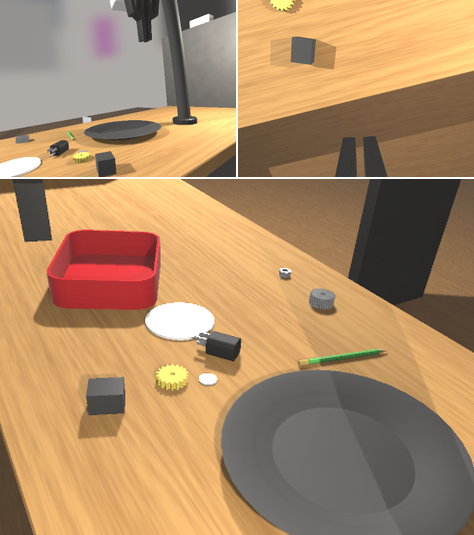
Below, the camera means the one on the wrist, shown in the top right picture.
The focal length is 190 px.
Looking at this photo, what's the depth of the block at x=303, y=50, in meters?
Close to 0.300 meters.
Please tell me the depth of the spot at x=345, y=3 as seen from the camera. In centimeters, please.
Around 30.6 centimeters.
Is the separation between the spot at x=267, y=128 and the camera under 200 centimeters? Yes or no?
Yes.
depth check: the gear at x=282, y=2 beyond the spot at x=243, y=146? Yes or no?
No.
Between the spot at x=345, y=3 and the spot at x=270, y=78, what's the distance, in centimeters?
18.5 centimeters or so.
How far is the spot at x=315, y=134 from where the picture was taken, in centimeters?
That's 106.2 centimeters.
